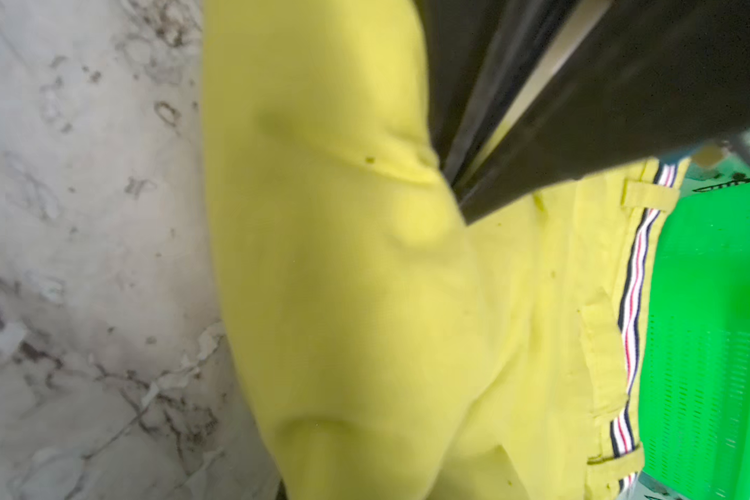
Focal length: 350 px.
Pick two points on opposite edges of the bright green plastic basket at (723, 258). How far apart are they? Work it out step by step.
True size ≈ 33.5 cm
Opposite edges: (686, 496), (734, 186)
Size in the image = √((734 - 686)² + (496 - 186)²) = 314 px
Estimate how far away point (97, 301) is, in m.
0.072
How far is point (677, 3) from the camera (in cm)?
4.2
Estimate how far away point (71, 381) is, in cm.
7.1
